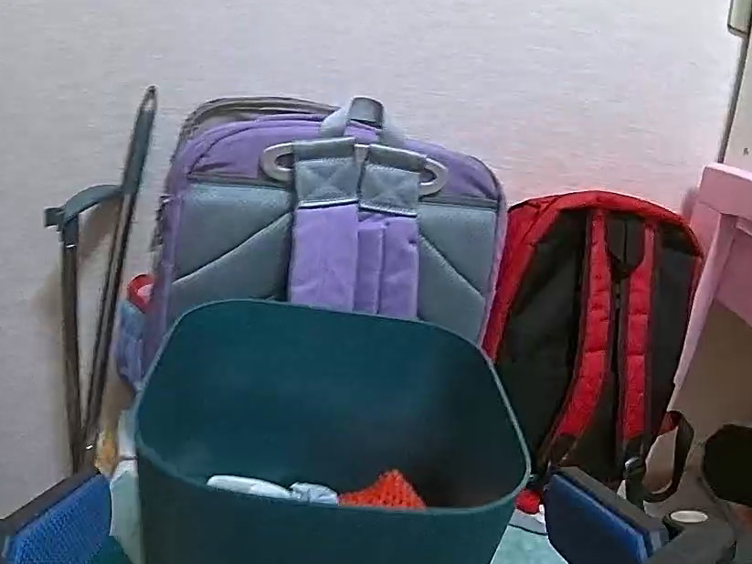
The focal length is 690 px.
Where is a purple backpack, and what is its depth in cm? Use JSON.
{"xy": [288, 198], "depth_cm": 54.3}
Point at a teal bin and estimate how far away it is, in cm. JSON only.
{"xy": [257, 388], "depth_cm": 53.5}
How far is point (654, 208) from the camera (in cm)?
73.0
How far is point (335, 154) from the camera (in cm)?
53.2
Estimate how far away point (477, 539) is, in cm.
33.8
